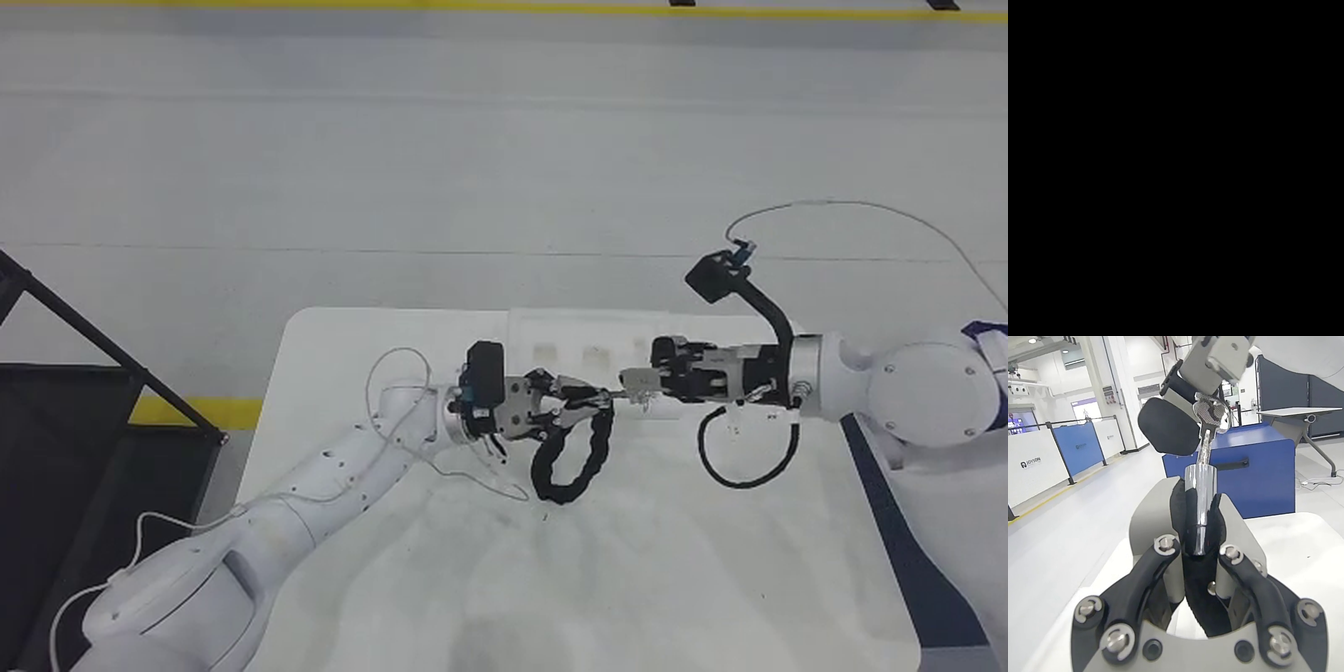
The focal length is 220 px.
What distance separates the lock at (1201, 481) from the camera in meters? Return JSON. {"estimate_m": 0.12}
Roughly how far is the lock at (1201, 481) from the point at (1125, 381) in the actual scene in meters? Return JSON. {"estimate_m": 6.12}
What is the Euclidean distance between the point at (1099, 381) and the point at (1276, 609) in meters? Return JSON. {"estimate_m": 6.16}
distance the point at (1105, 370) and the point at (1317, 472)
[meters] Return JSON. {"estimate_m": 5.01}
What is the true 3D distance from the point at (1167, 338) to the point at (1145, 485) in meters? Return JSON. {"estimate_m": 5.79}
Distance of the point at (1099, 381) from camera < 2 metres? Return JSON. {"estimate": false}
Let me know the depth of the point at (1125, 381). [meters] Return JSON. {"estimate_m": 5.31}
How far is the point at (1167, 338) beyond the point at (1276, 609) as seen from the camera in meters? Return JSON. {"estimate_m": 6.44}
